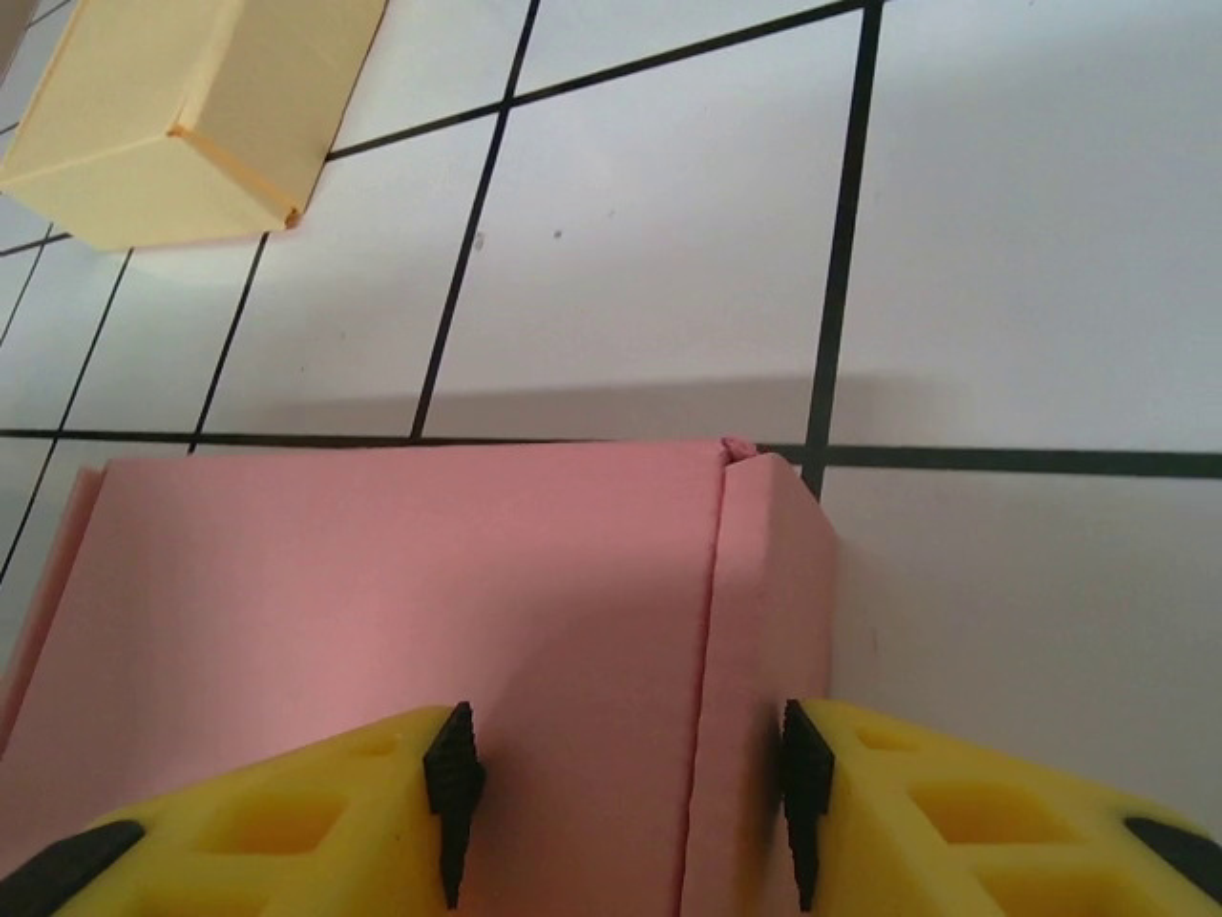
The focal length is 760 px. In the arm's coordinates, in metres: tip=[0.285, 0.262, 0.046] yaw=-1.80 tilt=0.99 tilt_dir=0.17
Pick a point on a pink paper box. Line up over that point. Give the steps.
Pink paper box: at (621, 600)
Spot straight below the gripper: (627, 745)
Offset right in the image ≈ 0.002 m
Offset up in the image ≈ 0.017 m
Image right, in the arm's axes = (cos(yaw), sin(yaw)) = (cos(-1.80), sin(-1.80)) = (-0.227, -0.974)
Image up, in the arm's axes = (-sin(yaw), cos(yaw)) = (0.974, -0.227)
Move = offset right · image right + offset up · image up = 0.002 · (-0.227, -0.974) + 0.017 · (0.974, -0.227) = (0.016, -0.006) m
Target = tip + move = (0.285, 0.262) + (0.016, -0.006) = (0.301, 0.256) m
Distance to move = √(0.016² + (-0.006)²) = 0.017 m
Lined up before the move (within 0.02 m)? 0.017 < 0.02, so yes
